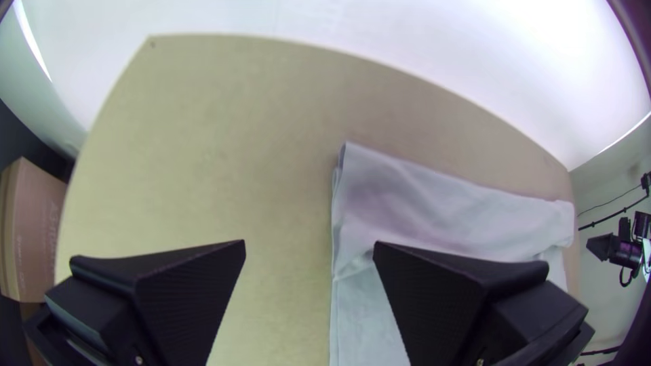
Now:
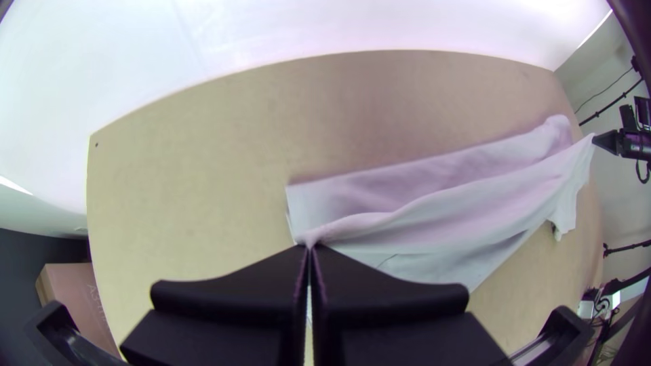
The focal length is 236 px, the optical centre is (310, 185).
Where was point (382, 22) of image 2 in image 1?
[451, 62]
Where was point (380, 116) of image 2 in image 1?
[433, 132]
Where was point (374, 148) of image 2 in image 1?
[424, 154]
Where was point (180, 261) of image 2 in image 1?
[193, 180]
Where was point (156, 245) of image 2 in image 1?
[173, 155]
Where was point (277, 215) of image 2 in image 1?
[325, 172]
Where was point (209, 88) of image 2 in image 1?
[291, 46]
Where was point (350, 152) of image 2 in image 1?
[404, 147]
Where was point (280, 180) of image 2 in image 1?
[337, 143]
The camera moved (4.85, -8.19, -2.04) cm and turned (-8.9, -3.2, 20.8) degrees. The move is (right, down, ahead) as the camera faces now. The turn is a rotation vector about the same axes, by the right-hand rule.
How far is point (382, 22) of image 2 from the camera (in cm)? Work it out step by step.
In image 1: (451, 62)
Lens distortion: too large to triangulate
Estimated depth ≈ 26.5 cm
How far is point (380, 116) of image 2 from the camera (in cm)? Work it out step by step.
In image 1: (433, 132)
Lens distortion: too large to triangulate
Estimated depth ≈ 26.8 cm
